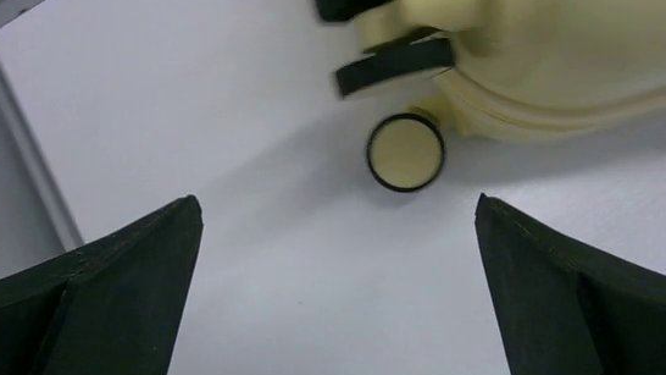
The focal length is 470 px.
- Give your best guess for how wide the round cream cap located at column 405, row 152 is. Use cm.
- I'd estimate 5.6 cm.
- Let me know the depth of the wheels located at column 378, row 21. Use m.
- Somewhere near 0.202 m.
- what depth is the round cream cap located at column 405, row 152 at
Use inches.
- 13.3 in.
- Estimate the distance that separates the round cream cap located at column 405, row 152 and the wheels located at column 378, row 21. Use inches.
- Approximately 5.8 in.
